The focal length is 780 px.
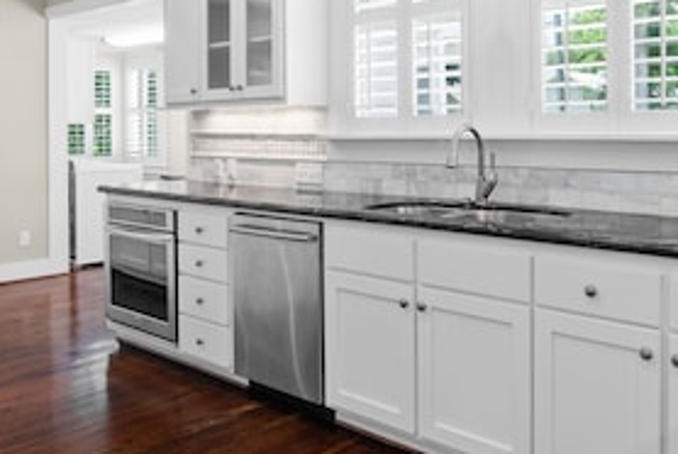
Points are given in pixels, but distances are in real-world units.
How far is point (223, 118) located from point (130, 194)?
798 mm

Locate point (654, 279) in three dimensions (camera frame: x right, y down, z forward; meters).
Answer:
(0.88, 0.14, 2.15)

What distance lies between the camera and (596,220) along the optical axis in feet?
8.76

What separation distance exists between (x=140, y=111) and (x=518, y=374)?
253 inches

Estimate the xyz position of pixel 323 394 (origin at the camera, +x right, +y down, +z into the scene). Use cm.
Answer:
(-6, 65, 324)

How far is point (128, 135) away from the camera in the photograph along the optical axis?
8183 millimetres

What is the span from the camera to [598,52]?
2.83 meters

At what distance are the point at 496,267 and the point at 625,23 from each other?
1.04 meters

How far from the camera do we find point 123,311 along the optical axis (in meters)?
4.31

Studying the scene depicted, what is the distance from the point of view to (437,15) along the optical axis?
335 centimetres

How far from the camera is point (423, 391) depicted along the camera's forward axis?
284cm

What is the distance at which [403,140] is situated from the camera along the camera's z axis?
3569mm

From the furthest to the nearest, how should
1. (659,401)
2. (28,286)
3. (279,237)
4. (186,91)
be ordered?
(28,286) > (186,91) > (279,237) > (659,401)

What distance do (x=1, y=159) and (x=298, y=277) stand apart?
393cm

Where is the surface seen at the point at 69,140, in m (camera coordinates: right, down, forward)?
(-2.42, -0.81, 7.14)

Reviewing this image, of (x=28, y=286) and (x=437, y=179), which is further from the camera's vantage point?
(x=28, y=286)

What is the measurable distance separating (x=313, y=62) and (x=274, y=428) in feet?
5.65

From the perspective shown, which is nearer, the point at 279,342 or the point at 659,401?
the point at 659,401

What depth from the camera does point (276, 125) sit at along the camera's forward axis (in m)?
4.29

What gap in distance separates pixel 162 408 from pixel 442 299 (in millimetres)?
1488

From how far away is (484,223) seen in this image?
264cm

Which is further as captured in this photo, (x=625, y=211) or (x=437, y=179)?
(x=437, y=179)

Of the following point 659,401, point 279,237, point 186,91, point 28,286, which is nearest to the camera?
point 659,401
